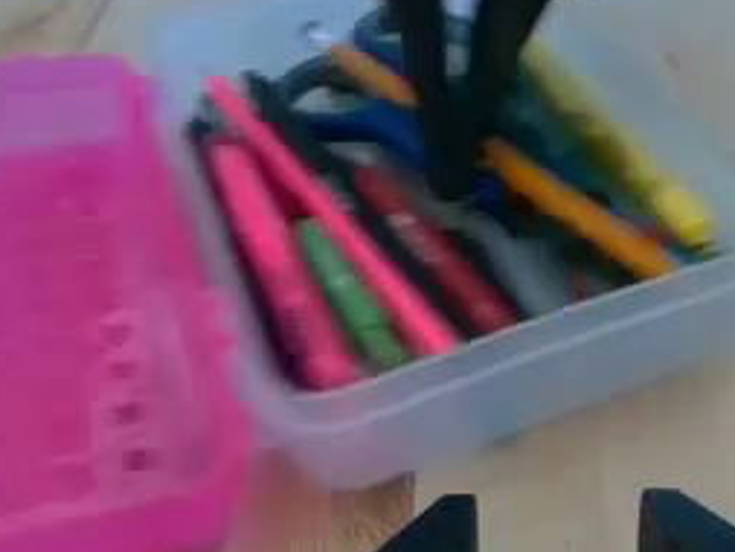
The depth at the point at (123, 146) is 34 centimeters.
Comparing the point at (309, 515) with the point at (135, 399), the nearer to the camera is the point at (309, 515).
The range from the camera to the point at (62, 228) is 31 centimeters.
Measured from the camera, the closer of the point at (689, 315) and the point at (440, 297) is the point at (689, 315).
The z-distance from the camera to the point at (599, 164) is 27 centimeters.
